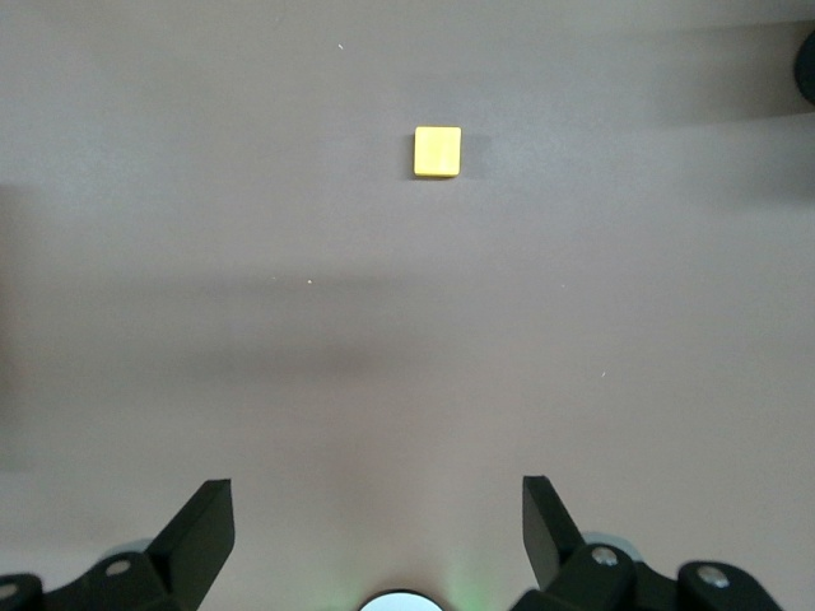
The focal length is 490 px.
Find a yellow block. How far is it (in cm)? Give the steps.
Location: (437, 155)
Endpoints: (437, 126), (437, 176)
Span in the image = 176 − 126 = 50 px
True span ≈ 5.3 cm
Distance = focal length × true span / span in the image = 490 × 5.3 / 50 = 51.9 cm
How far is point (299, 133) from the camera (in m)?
0.583
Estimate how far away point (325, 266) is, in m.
0.616
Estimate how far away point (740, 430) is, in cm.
64.3
